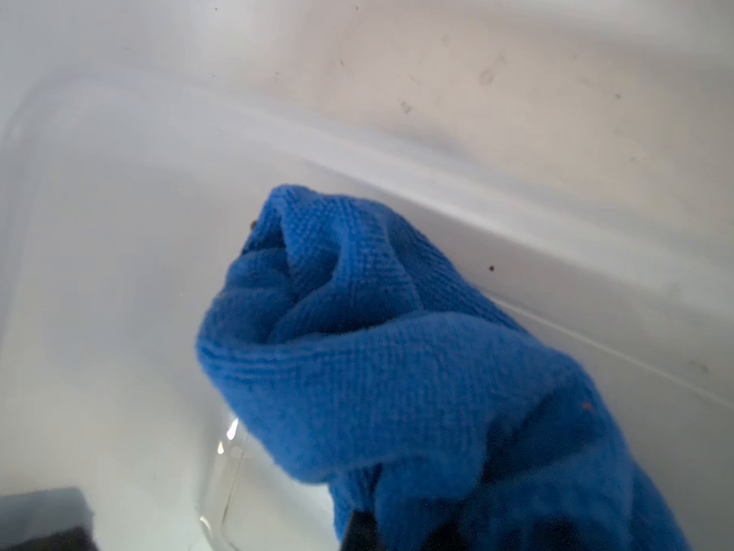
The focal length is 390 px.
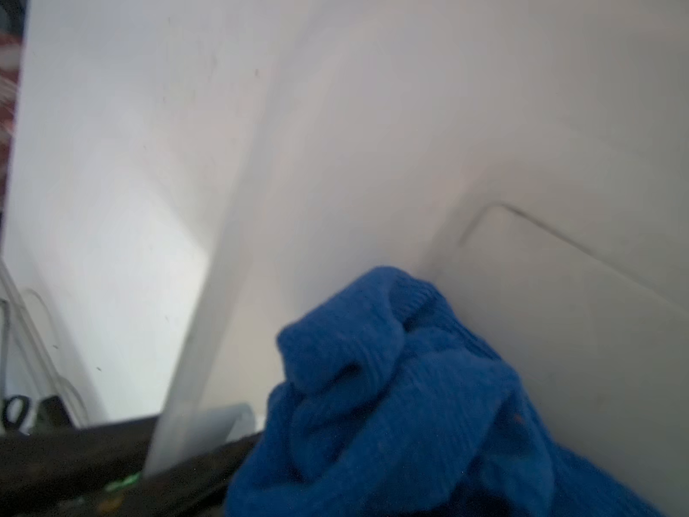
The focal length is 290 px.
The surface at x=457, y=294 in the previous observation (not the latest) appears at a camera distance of 0.087 meters.
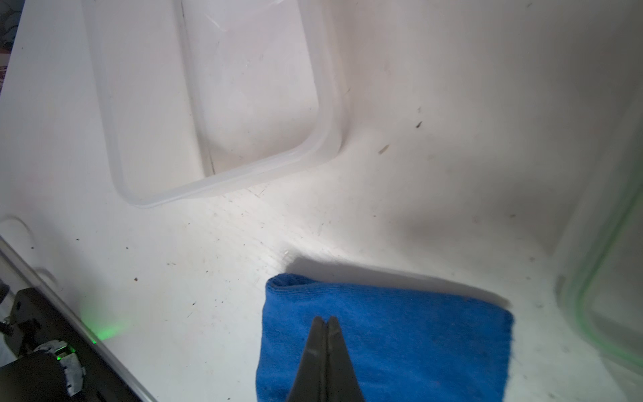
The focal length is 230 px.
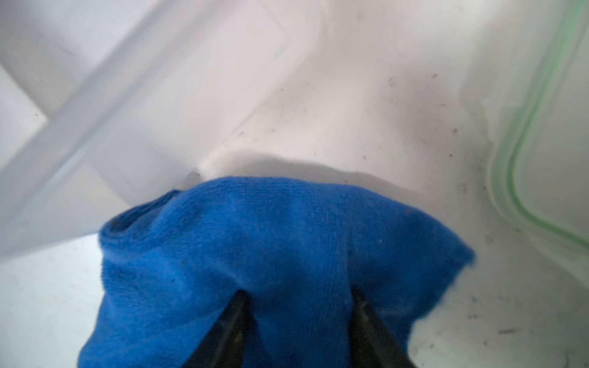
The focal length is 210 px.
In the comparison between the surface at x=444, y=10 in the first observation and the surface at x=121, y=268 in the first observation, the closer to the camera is the surface at x=444, y=10 in the first observation.
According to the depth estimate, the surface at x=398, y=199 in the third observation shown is 0.154 meters from the camera.
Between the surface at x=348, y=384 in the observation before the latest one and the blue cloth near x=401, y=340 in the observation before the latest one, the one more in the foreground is the surface at x=348, y=384 in the observation before the latest one.
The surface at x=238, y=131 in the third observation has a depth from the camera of 0.183 meters.
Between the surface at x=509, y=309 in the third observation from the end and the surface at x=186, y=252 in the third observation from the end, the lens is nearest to the surface at x=509, y=309 in the third observation from the end.
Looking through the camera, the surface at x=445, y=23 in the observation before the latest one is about 0.145 meters away.
